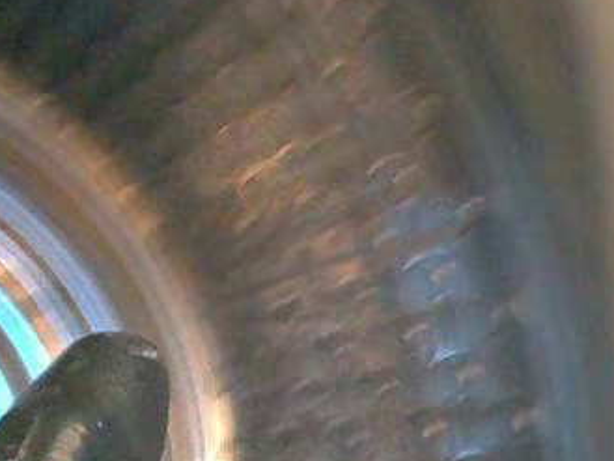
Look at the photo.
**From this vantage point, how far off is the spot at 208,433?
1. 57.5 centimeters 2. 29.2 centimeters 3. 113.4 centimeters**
1.

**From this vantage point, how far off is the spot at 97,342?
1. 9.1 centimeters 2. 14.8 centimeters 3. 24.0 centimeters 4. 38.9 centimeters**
1.

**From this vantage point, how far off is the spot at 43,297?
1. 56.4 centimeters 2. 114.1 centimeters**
1.

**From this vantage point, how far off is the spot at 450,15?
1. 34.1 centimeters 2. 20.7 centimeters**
1.

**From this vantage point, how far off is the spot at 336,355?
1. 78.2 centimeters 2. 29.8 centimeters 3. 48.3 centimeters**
3.

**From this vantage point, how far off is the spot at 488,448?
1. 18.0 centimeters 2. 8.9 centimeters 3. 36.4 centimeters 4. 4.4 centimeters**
3.

